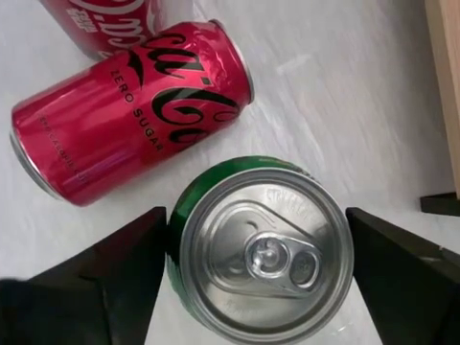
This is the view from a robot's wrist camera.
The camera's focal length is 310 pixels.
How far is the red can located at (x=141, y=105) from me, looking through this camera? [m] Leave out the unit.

0.150

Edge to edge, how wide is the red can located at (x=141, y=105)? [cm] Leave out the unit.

5.6

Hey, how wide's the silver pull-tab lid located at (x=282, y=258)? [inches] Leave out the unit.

0.6

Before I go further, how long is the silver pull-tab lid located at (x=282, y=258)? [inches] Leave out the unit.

0.9

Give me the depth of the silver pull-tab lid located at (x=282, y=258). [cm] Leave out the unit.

9.4

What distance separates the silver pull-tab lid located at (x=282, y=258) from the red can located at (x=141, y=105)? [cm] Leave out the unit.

10.0

